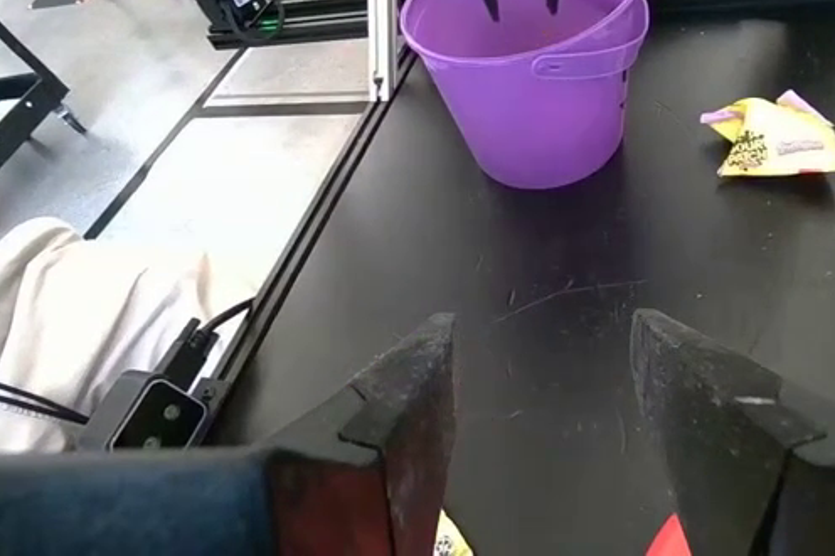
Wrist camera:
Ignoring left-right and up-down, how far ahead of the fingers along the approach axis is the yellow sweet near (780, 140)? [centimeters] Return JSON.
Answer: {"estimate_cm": 23.2}
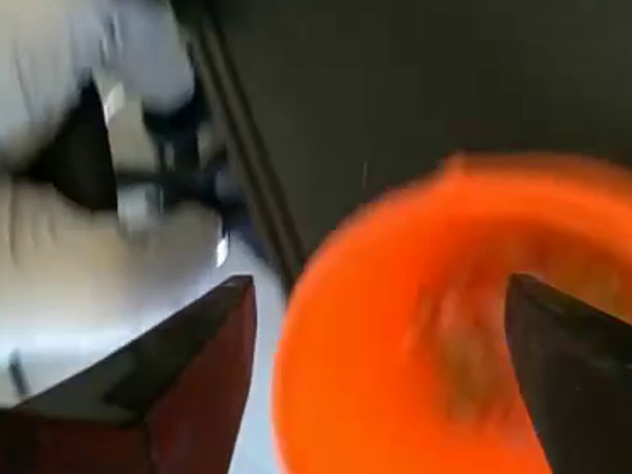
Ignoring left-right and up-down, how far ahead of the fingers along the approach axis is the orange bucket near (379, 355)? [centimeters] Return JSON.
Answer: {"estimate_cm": 9.4}
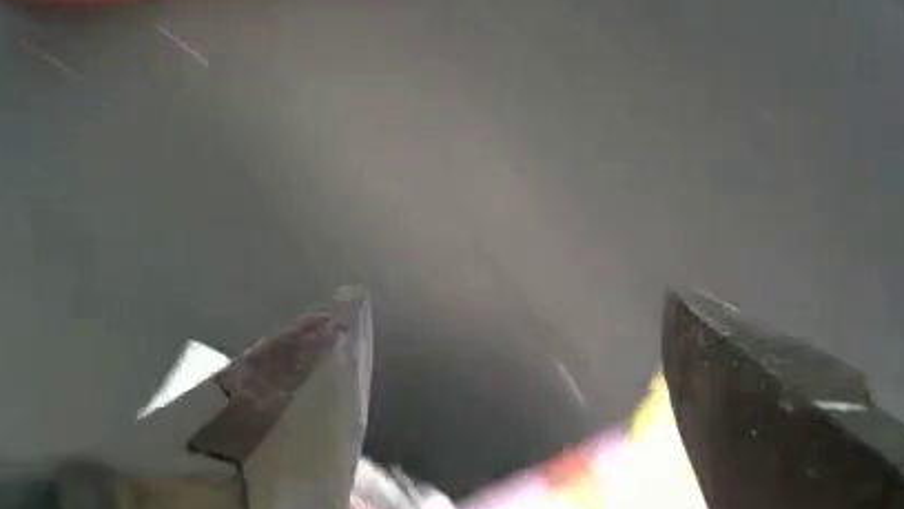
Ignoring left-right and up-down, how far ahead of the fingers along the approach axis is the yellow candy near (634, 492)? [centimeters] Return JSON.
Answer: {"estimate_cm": 5.6}
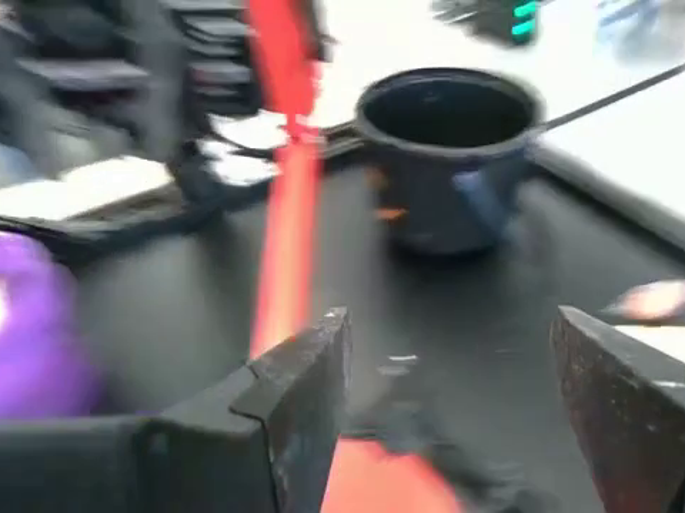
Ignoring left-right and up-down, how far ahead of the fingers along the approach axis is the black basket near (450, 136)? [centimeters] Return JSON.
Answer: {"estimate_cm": 41.6}
